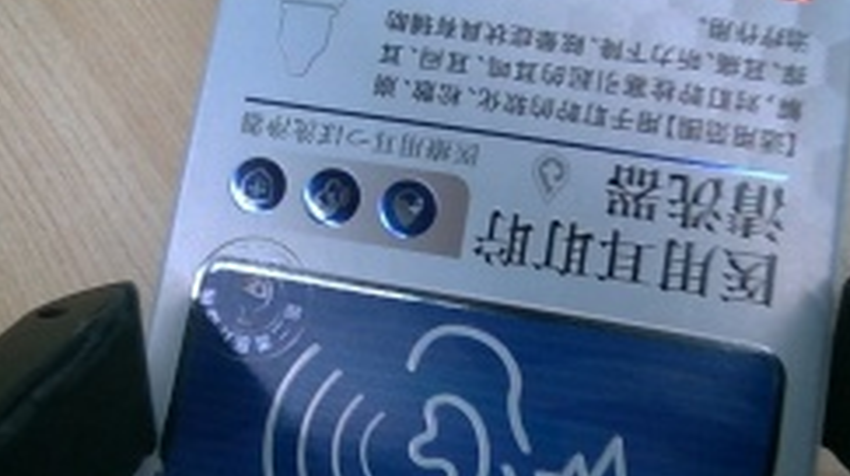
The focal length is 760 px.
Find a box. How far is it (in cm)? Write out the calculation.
Position in the image: (505, 271)
Opposite edges: (173, 236), (834, 303)
Span in pixels = sqrt((834 - 173)^2 + (303 - 236)^2) = 664 px
Real span ≈ 8.4 cm
Distance from the camera = focal length * real span / span in pixels = 760 * 8.4 / 664 = 9.6 cm
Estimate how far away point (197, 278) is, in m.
0.099
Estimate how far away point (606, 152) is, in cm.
9.7
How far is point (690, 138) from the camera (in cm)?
9.6
